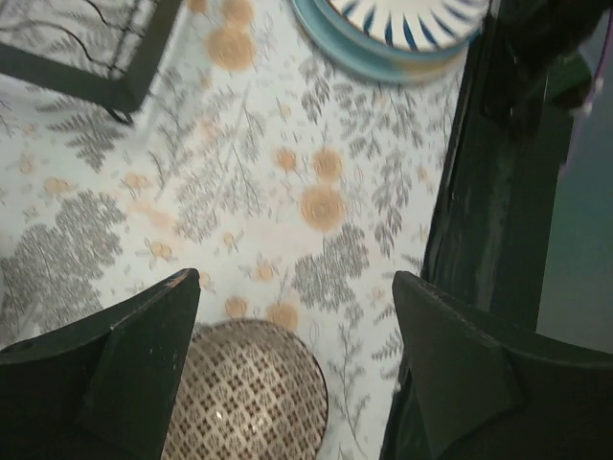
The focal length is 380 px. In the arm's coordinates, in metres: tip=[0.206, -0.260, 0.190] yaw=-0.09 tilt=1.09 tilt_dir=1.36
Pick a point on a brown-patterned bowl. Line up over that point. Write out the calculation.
Brown-patterned bowl: at (252, 402)
Spot straight below the gripper: (253, 294)
Error right in the picture ≈ 0.001 m
Error up in the picture ≈ -0.084 m
Picture right, in the arm's axes = (cos(yaw), sin(yaw)) = (cos(-0.09), sin(-0.09)) = (0.996, -0.090)
Picture up, in the arm's axes = (-sin(yaw), cos(yaw)) = (0.090, 0.996)
Move = error right · picture right + error up · picture up = 0.001 · (0.996, -0.090) + (-0.084) · (0.090, 0.996) = (-0.007, -0.084) m
New position = tip + move = (0.206, -0.260) + (-0.007, -0.084) = (0.199, -0.344) m
Length of the move = √((-0.007)² + (-0.084)²) = 0.084 m
Lined up already (within 0.02 m)? 0.084 ≥ 0.02, so no
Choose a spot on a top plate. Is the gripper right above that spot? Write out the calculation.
Top plate: at (422, 26)
Spot straight below the gripper: (253, 294)
Error right in the picture ≈ 0.156 m
Error up in the picture ≈ 0.263 m
Picture right, in the arm's axes = (cos(yaw), sin(yaw)) = (cos(-0.09), sin(-0.09)) = (0.996, -0.090)
Picture up, in the arm's axes = (-sin(yaw), cos(yaw)) = (0.090, 0.996)
Move = error right · picture right + error up · picture up = 0.156 · (0.996, -0.090) + 0.263 · (0.090, 0.996) = (0.179, 0.248) m
New position = tip + move = (0.206, -0.260) + (0.179, 0.248) = (0.385, -0.012) m
Length of the move = √(0.179² + 0.248²) = 0.306 m
Lined up (within 0.02 m)? 0.306 ≥ 0.02, so no
